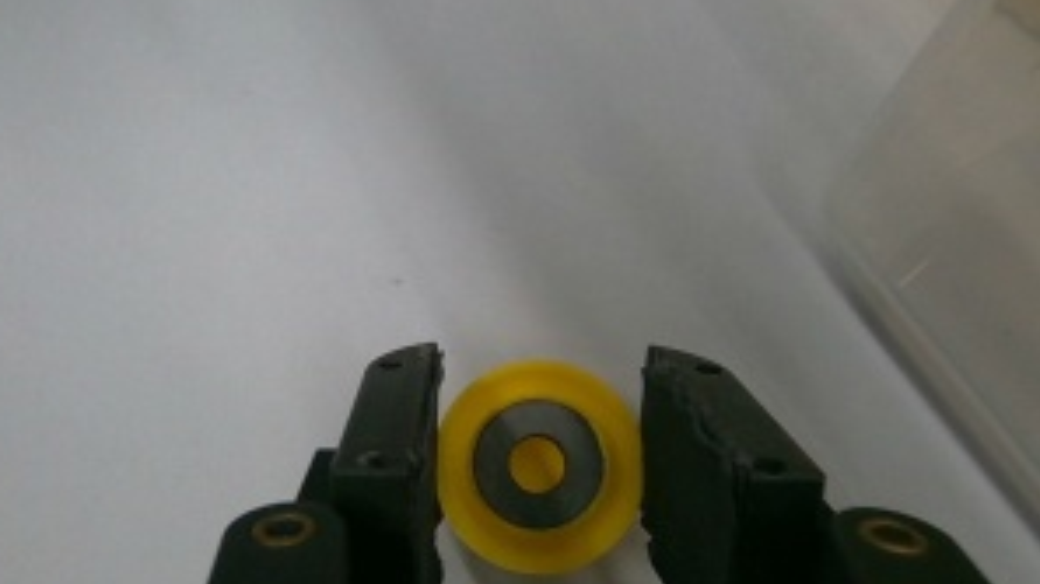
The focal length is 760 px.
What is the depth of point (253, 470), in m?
0.127
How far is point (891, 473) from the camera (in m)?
0.122
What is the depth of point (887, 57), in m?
0.147
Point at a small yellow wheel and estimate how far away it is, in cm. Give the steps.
Location: (541, 438)
Endpoints: (539, 361), (539, 571)
Size in pixels = 571 - 361 = 210 px
Physical size ≈ 2.5 cm
Distance from the camera = focal length × physical size / size in pixels = 760 × 2.5 / 210 = 9.0 cm
